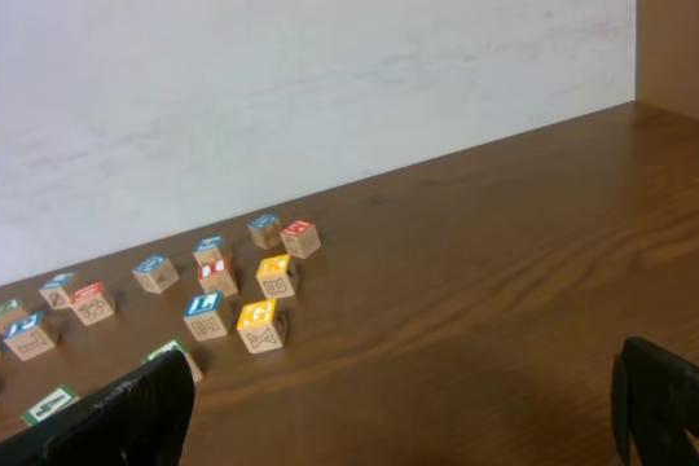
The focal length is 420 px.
the blue-edged cube at pixel 207,316 left-right offset from the jaws: Left: 170 millimeters.
the yellow-faced cube at pixel 262,324 left/right of gripper: Left.
the blue-edged cube at pixel 207,316 forward offset from the fingertips along the gripper's pointing direction: 238 millimeters.
the yellow-faced cube at pixel 262,324 forward offset from the fingertips along the gripper's pointing direction: 211 millimeters.
